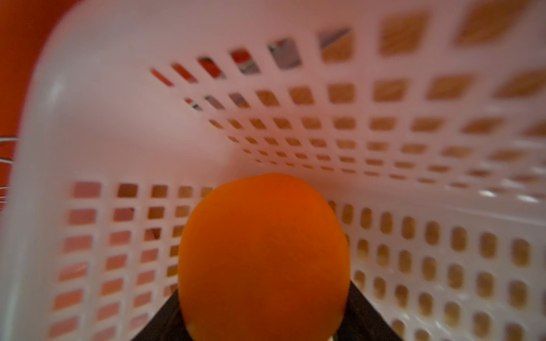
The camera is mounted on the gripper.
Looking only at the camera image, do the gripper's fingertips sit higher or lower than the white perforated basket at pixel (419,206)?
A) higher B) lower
B
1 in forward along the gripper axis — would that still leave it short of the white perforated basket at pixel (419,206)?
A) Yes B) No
B
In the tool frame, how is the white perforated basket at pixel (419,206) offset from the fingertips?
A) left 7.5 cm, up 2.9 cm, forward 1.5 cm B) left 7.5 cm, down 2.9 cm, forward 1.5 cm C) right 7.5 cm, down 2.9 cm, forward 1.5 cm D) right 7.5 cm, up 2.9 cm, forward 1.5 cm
D
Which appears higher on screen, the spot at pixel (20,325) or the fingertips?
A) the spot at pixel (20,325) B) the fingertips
B
